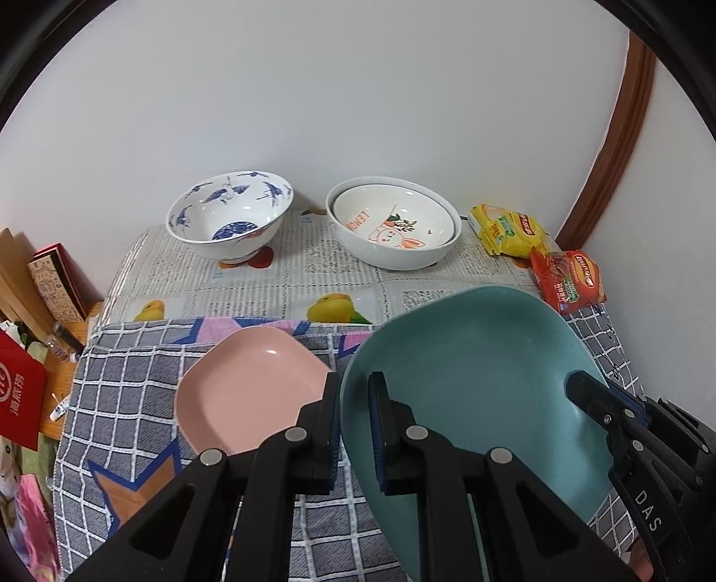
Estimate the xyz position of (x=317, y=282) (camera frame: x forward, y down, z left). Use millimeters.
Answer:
(357, -39, 47)

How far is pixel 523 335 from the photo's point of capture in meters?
0.144

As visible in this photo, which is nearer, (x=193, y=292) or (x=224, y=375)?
(x=224, y=375)

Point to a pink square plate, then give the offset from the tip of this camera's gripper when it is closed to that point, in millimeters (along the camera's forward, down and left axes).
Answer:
(251, 390), offset (124, 43, 102)

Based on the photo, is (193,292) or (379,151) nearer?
(193,292)

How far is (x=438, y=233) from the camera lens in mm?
400

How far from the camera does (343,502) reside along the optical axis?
0.195 meters

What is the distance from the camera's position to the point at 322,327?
0.308m

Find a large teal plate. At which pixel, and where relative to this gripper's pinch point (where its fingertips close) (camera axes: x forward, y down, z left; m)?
(475, 381), offset (0.008, 0.003, -0.067)

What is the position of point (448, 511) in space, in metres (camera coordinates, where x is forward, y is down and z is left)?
(0.048, 0.046, -0.022)

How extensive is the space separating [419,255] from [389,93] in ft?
0.851

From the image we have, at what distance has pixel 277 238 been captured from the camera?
1.333ft

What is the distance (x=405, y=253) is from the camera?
1.033ft

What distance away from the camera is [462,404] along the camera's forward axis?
0.133 m

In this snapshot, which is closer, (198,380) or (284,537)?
(284,537)

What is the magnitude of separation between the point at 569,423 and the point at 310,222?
1.426 feet

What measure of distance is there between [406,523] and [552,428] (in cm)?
10.2

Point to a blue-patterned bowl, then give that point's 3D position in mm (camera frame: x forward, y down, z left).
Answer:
[231, 220], at (392, -147, 196)

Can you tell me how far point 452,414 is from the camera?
0.130m

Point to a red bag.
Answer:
(20, 399)

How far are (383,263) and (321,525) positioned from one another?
0.983 ft
